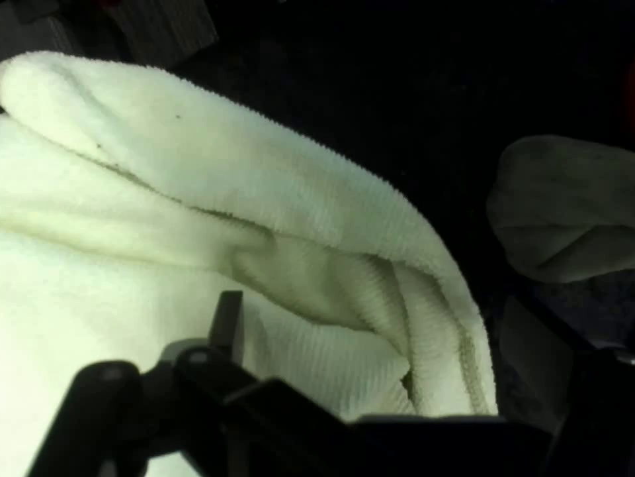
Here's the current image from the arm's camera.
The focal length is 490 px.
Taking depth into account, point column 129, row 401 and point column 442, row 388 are 10.5 centimetres apart.
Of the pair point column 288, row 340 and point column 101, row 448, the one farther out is point column 288, row 340.
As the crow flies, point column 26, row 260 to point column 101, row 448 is 9.8 centimetres.
